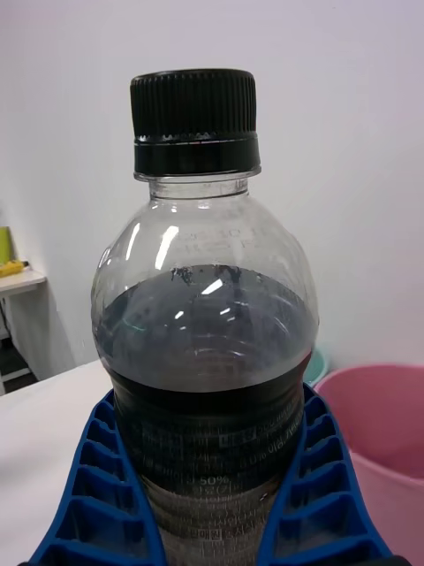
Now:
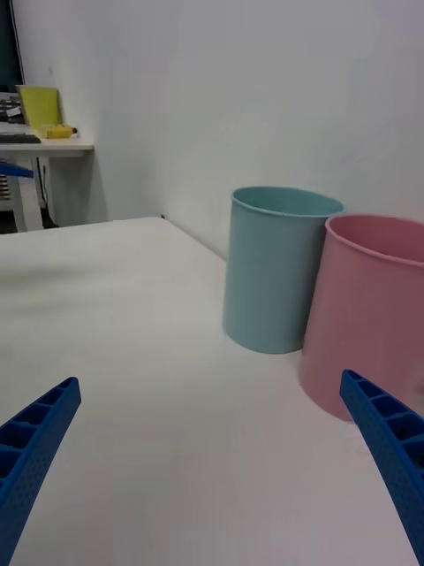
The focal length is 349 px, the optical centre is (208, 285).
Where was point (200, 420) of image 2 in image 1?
out of view
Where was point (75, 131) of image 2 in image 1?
[26, 264]
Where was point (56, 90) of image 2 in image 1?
[7, 227]
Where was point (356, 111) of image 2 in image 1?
[308, 241]
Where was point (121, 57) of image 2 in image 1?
[59, 196]
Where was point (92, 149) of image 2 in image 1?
[45, 280]
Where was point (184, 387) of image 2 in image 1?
out of view
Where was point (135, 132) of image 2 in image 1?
[83, 264]
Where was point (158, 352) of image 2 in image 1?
out of view
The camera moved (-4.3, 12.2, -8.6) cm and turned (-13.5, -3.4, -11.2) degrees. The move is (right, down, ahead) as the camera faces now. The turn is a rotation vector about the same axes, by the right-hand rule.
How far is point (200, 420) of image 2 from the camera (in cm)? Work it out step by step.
In image 1: out of view, so can't triangulate
Depth by eye ≈ 41.6 cm
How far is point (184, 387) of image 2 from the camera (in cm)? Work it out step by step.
In image 1: out of view, so can't triangulate
Depth by eye ≈ 46.1 cm
